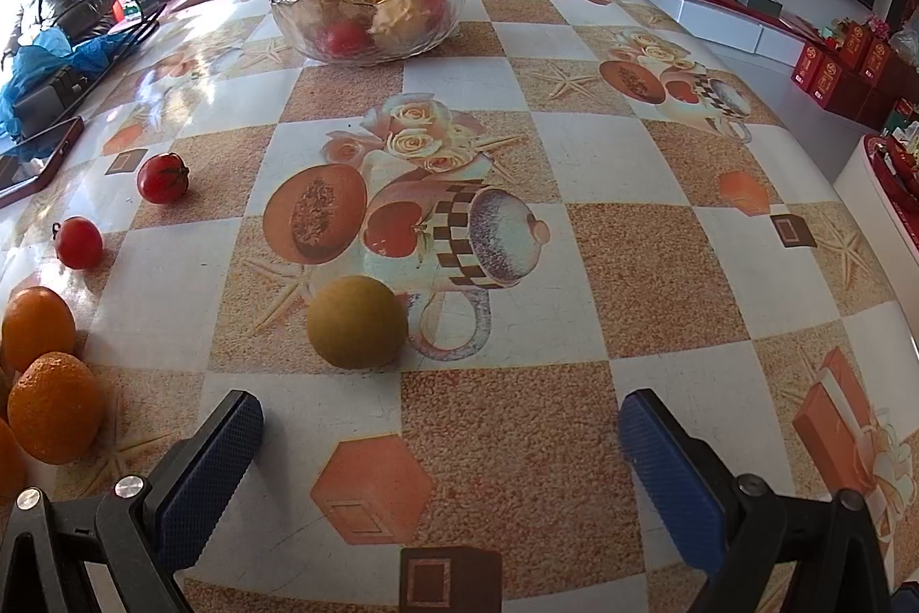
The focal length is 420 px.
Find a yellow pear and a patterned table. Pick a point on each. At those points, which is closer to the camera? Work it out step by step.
Yellow pear: at (357, 324), depth ≈ 10.3 cm
Patterned table: at (621, 253), depth ≈ 14.4 cm
Depths: 10.3 < 14.4
Closer to the camera: yellow pear
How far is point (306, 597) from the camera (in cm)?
8.1
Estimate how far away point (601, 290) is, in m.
0.135
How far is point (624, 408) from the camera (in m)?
0.104
